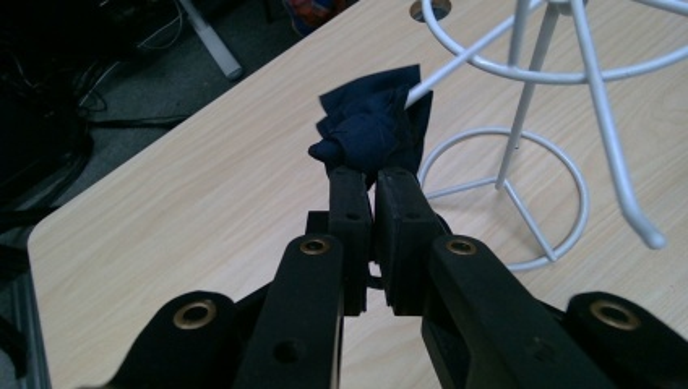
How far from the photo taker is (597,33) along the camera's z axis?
0.36m

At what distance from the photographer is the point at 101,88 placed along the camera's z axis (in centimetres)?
146.7

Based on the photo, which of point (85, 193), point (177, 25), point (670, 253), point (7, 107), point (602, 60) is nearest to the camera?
point (670, 253)

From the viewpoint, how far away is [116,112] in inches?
54.48

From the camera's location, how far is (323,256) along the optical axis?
0.07 meters

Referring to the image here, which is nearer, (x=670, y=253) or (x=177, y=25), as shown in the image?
(x=670, y=253)

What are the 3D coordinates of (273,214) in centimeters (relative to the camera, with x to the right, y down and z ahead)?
(-6.9, 2.0, 34.6)

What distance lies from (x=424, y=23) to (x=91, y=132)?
1441mm

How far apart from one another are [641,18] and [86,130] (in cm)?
165.5

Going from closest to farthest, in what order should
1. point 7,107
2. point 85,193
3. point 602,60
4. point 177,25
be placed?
point 602,60 → point 85,193 → point 7,107 → point 177,25

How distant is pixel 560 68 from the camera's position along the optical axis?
0.35m

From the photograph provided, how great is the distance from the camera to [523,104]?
187 millimetres

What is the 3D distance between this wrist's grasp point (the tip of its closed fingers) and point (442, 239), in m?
0.04

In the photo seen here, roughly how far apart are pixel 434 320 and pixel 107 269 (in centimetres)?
38.6

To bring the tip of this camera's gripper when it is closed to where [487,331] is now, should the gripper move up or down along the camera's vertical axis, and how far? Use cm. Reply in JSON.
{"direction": "down", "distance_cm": 1.9}

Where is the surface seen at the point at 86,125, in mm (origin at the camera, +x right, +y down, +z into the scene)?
(-1016, -274, 1378)

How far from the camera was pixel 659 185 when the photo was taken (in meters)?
0.28

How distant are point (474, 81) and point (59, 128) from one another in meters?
1.53

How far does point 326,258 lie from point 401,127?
2.44 inches

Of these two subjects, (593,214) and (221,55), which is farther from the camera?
(221,55)

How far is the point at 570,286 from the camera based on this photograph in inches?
10.44

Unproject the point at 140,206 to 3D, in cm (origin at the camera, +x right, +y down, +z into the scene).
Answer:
(-22.5, 1.3, 38.6)

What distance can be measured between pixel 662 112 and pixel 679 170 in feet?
0.19

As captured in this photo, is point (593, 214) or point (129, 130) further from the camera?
point (129, 130)

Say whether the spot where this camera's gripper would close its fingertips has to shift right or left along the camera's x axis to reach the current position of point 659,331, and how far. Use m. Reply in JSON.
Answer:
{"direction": "right", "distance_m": 0.040}

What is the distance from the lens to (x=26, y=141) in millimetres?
1197

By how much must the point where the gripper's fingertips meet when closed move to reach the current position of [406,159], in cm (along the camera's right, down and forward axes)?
(1.2, -1.4, 1.0)
